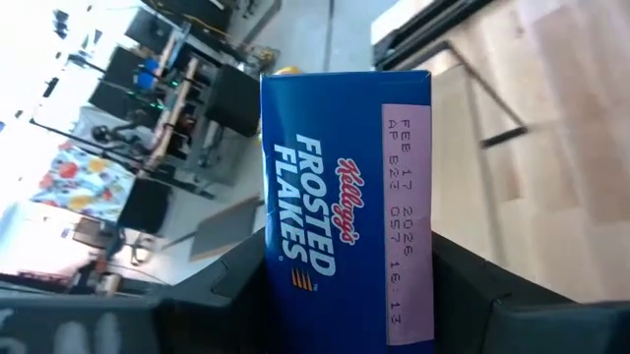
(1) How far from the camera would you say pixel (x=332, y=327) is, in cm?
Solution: The depth is 7.5 cm.
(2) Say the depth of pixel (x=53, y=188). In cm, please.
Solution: It's roughly 412.2 cm from the lens.
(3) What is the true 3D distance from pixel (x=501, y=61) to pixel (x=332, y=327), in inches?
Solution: Roughly 19.4 in in a straight line.
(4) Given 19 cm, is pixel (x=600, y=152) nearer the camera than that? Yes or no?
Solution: No.
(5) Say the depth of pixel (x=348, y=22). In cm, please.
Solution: That's 281.7 cm.
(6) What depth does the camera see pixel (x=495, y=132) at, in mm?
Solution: That's 410 mm.
